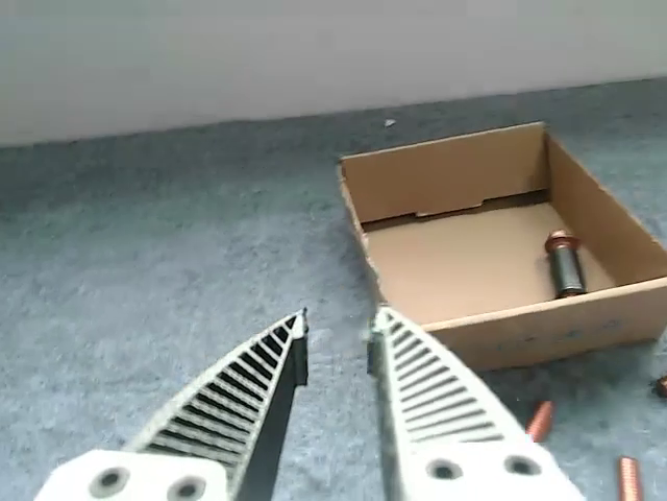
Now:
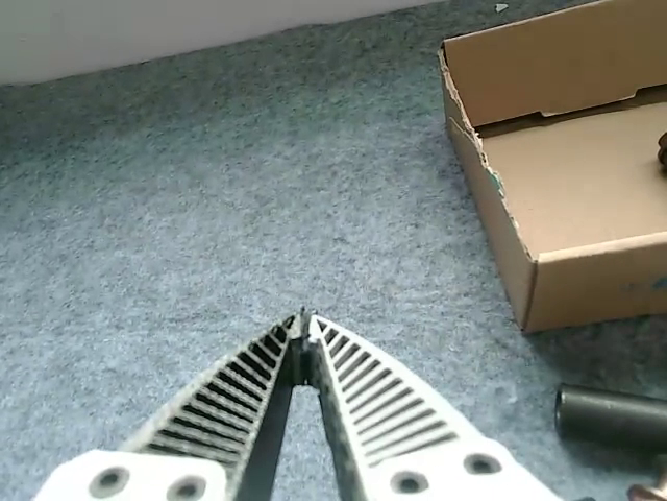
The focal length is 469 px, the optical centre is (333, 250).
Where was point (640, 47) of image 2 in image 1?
[482, 171]
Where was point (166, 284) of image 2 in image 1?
[101, 350]
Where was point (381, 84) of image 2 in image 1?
[295, 179]
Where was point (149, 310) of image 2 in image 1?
[85, 374]
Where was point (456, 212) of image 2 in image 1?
[353, 290]
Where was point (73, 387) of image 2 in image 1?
[10, 447]
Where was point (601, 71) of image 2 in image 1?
[456, 187]
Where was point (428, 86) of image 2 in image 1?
[333, 183]
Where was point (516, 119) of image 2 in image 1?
[398, 217]
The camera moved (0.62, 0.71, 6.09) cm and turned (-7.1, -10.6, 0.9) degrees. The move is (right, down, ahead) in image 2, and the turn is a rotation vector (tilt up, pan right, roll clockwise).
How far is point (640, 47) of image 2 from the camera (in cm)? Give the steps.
Same point in image 1: (482, 171)
Lens distortion: small
Without the rotation = (482, 171) rotated by (7.1, 10.6, -0.9) degrees = (590, 97)
Disparity in x = 590 - 640 = -50 px
Pixels from centre = 590 - 333 = 257 px
Depth = (focal length * move right - pixels from centre * move ahead) / disparity = (469 * 0.62 - 257 * 6.09) / (-50) = (290.78 - 1565.13) / (-50) = -1274.35 / (-50) = 25.5 cm
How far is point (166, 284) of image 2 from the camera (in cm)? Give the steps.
Same point in image 1: (101, 350)
Lens distortion: small
Without the rotation = (101, 350) rotated by (7.1, 10.6, -0.9) degrees = (205, 288)
Disparity in x = 205 - 166 = 39 px
Pixels from centre = 205 - 333 = -128 px
Depth = (focal length * move right - pixels from centre * move ahead) / disparity = (469 * 0.62 - (-128) * 6.09) / 39 = (290.78 - (-779.52)) / 39 = 1070.3 / 39 = 27.4 cm
